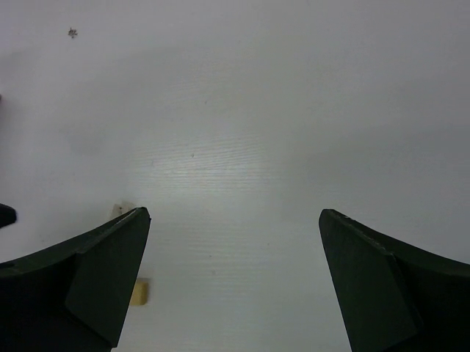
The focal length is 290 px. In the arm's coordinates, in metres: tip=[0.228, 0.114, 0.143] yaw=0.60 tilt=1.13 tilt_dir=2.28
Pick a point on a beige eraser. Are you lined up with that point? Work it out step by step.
Beige eraser: pixel (139, 297)
Where the gripper would land if it went straight down: (270, 233)
Error right in the picture ≈ -0.134 m
Error up in the picture ≈ -0.062 m
Picture right, in the arm's axes = (cos(yaw), sin(yaw)) = (cos(0.60), sin(0.60)) = (0.825, 0.565)
Picture up, in the arm's axes = (-sin(yaw), cos(yaw)) = (-0.565, 0.825)
Move = error right × picture right + error up × picture up = -0.134 × (0.825, 0.565) + (-0.062) × (-0.565, 0.825) = (-0.076, -0.127) m
New position = tip + move = (0.228, 0.114) + (-0.076, -0.127) = (0.152, -0.013) m
Length of the move = √((-0.076)² + (-0.127)²) = 0.148 m
Lined up (within 0.02 m)? 0.148 ≥ 0.02, so no
